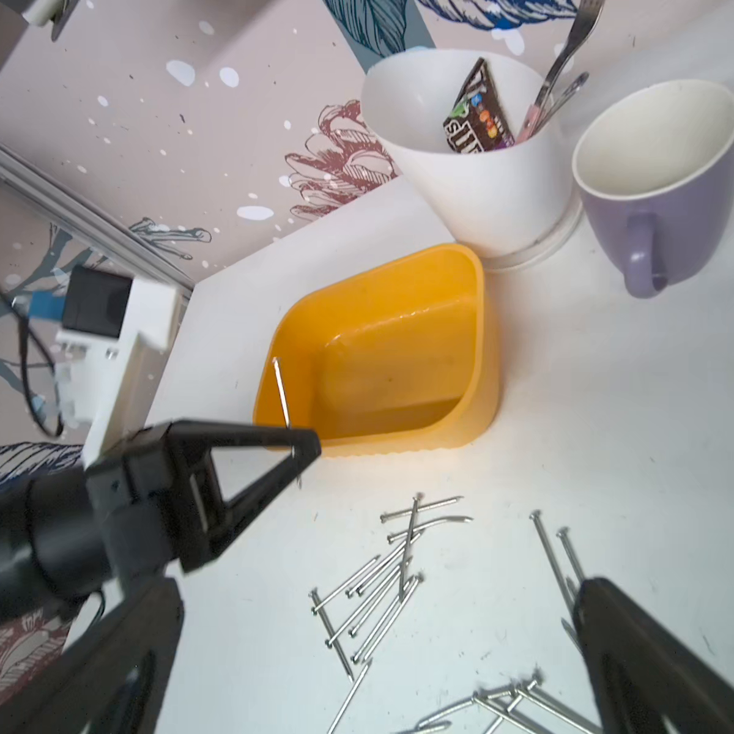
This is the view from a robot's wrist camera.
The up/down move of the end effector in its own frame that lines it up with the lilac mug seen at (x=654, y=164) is 7.6 cm up.
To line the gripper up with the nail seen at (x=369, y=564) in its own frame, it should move 0.8 cm left and 20.5 cm down.
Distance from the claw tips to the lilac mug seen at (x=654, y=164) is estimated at 32.2 cm.
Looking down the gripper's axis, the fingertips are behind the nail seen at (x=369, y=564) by 17.5 cm.
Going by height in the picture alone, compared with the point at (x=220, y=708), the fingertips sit higher.
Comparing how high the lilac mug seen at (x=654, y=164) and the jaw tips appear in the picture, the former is higher.
